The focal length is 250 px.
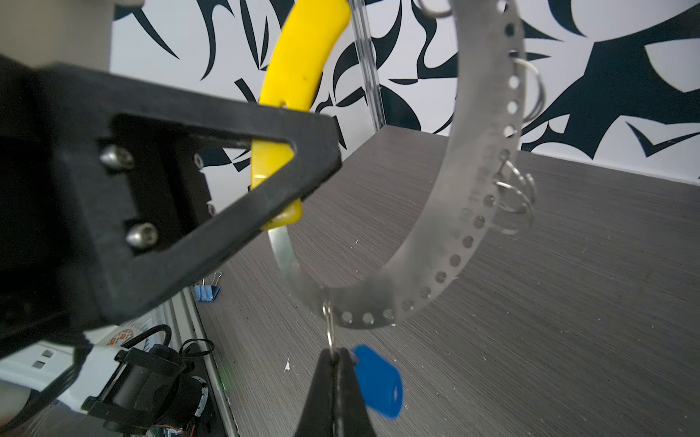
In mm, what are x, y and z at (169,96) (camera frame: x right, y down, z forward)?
(-47, -34, 71)

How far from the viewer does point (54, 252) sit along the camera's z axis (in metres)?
0.07

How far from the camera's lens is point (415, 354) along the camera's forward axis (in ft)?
1.12

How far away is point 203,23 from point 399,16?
43.8 centimetres

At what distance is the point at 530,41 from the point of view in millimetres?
439

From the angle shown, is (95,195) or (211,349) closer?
(95,195)

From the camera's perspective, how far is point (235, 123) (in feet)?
0.25

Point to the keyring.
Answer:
(488,159)

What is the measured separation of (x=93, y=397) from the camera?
27.7 centimetres

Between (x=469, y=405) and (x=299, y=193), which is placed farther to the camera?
(x=469, y=405)

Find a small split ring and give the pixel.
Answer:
(330, 325)

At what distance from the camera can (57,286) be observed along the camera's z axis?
0.223ft

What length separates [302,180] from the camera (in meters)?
0.08

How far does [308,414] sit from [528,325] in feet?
1.23

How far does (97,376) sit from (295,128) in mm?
393

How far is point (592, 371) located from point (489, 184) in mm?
339

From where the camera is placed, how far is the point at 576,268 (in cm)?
34.4

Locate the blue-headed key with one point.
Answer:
(378, 382)

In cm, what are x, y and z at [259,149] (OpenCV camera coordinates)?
(-2.5, -2.3, 8.4)
